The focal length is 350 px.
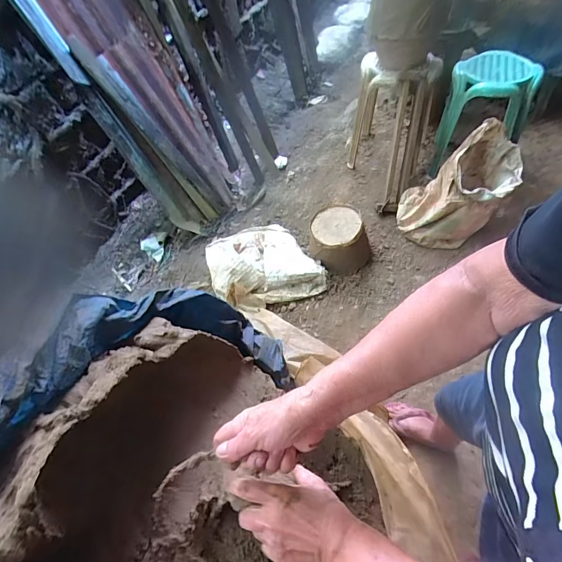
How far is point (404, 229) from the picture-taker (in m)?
1.412

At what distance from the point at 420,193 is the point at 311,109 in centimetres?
129.6

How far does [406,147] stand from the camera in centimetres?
147.5

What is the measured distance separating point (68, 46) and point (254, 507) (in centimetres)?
174.0

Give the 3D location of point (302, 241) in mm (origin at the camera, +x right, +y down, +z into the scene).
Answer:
(97, -170, 1524)

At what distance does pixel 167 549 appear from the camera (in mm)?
419

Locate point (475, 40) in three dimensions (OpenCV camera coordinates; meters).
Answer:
(0.854, -1.055, 1.539)

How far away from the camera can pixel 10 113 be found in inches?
57.97

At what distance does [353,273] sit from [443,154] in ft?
2.295

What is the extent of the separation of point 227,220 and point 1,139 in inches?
37.81

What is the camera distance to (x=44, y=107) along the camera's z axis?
158.8cm

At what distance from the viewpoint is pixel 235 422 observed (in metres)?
0.365

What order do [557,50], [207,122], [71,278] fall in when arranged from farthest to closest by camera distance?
1. [207,122]
2. [71,278]
3. [557,50]

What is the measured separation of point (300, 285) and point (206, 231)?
804 millimetres

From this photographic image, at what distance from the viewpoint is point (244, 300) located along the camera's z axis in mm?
1298

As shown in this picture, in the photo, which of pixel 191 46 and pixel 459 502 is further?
pixel 191 46

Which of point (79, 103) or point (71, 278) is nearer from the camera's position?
point (79, 103)

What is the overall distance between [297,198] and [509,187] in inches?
35.30

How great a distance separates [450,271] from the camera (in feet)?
1.102

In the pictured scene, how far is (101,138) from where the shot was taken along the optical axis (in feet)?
6.041

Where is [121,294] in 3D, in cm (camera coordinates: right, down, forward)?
(-81.9, 7.4, 183.5)

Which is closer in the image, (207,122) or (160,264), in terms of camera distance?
(160,264)

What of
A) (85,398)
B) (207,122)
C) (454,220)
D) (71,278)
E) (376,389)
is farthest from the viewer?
(207,122)
